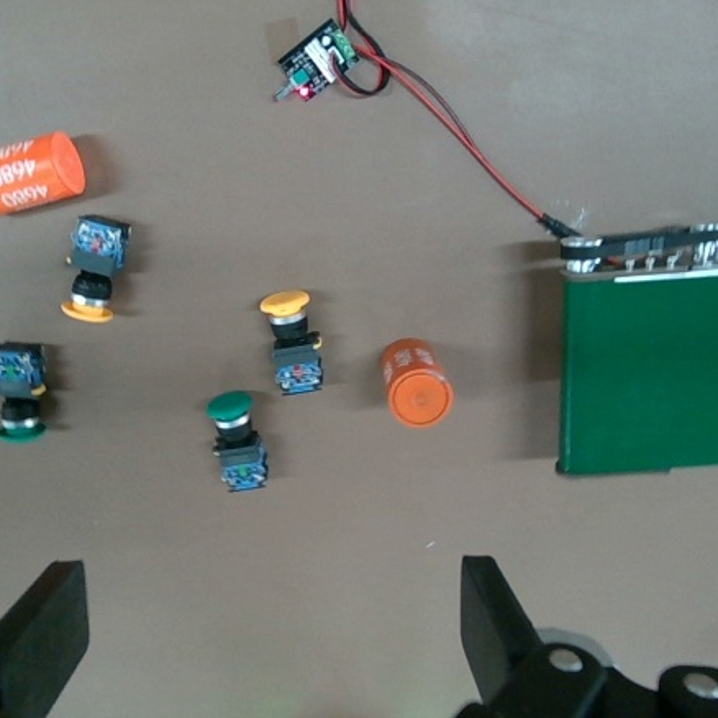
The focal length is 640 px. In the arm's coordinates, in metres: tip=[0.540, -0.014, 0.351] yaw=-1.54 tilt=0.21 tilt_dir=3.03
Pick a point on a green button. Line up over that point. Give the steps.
Green button: at (231, 405)
Spot straight below the gripper: (318, 276)
Offset right in the image ≈ -0.071 m
Offset up in the image ≈ -0.100 m
Image right, in the arm's axes = (cos(yaw), sin(yaw)) = (cos(-1.54), sin(-1.54)) = (0.031, -1.000)
Image up, in the arm's axes = (-sin(yaw), cos(yaw)) = (1.000, 0.031)
Move = offset right × image right + offset up × image up = -0.071 × (0.031, -1.000) + (-0.100) × (1.000, 0.031) = (-0.102, 0.068) m
Goal = tip + move = (0.540, -0.014) + (-0.102, 0.068) = (0.438, 0.054) m
Distance to move = √((-0.102)² + 0.068²) = 0.123 m
Already lined up (within 0.02 m)? 0.123 ≥ 0.02, so no
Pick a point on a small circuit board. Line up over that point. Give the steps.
Small circuit board: at (310, 66)
Spot straight below the gripper: (318, 276)
Offset right in the image ≈ -0.001 m
Offset up in the image ≈ 0.157 m
Image right, in the arm's axes = (cos(yaw), sin(yaw)) = (cos(-1.54), sin(-1.54)) = (0.031, -1.000)
Image up, in the arm's axes = (-sin(yaw), cos(yaw)) = (1.000, 0.031)
Move = offset right × image right + offset up × image up = -0.001 × (0.031, -1.000) + 0.157 × (1.000, 0.031) = (0.157, 0.006) m
Goal = tip + move = (0.540, -0.014) + (0.157, 0.006) = (0.697, -0.008) m
Distance to move = √(0.157² + 0.006²) = 0.157 m
Already lined up (within 0.02 m)? 0.157 ≥ 0.02, so no
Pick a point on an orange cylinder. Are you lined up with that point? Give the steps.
Orange cylinder: at (12, 177)
Spot straight below the gripper: (318, 276)
Offset right in the image ≈ -0.211 m
Offset up in the image ≈ 0.086 m
Image right, in the arm's axes = (cos(yaw), sin(yaw)) = (cos(-1.54), sin(-1.54)) = (0.031, -1.000)
Image up, in the arm's axes = (-sin(yaw), cos(yaw)) = (1.000, 0.031)
Move = offset right × image right + offset up × image up = -0.211 × (0.031, -1.000) + 0.086 × (1.000, 0.031) = (0.079, 0.214) m
Goal = tip + move = (0.540, -0.014) + (0.079, 0.214) = (0.619, 0.200) m
Distance to move = √(0.079² + 0.214²) = 0.228 m
Lined up (within 0.02 m)? 0.228 ≥ 0.02, so no
